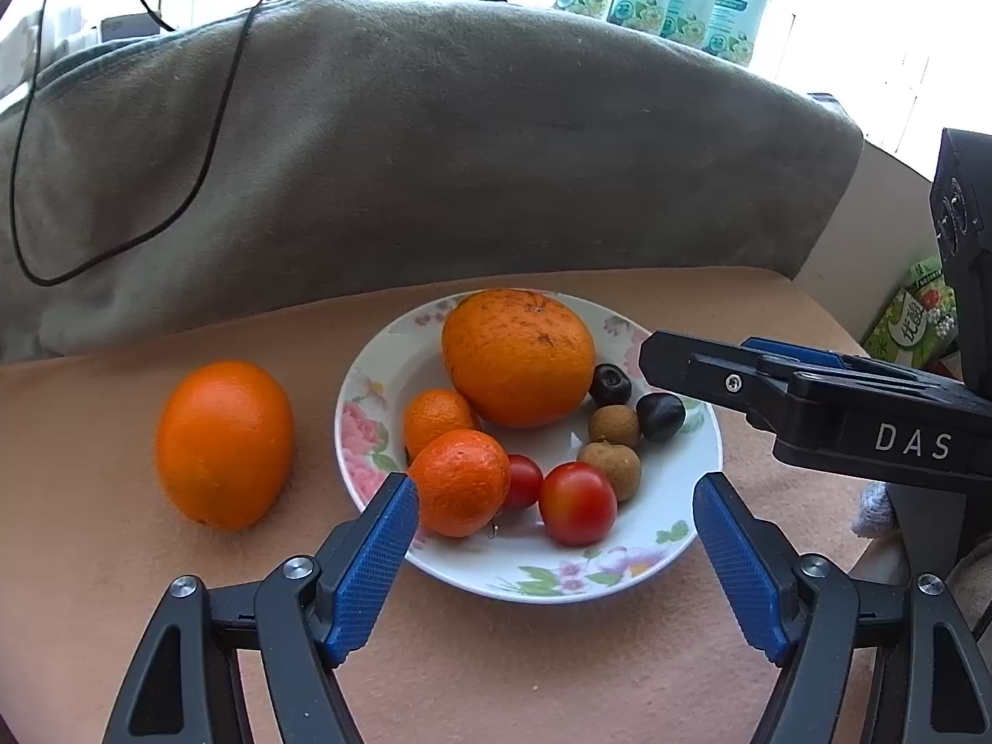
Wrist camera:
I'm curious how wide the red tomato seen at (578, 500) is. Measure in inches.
roughly 1.2 in
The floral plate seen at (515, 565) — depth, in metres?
0.149 m or so.
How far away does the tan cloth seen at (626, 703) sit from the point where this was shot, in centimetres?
The tan cloth seen at (626, 703) sits about 12.9 cm away.
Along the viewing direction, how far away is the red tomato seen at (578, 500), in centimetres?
It's 16.1 cm away.
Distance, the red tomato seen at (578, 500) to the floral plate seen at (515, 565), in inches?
About 1.4 in, straight-line.
